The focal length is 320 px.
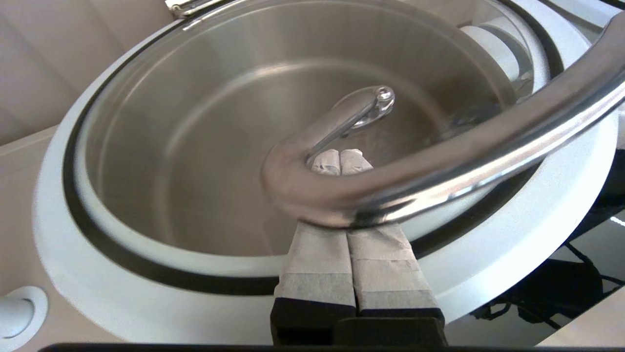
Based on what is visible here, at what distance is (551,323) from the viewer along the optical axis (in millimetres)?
269

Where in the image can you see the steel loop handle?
(439,161)
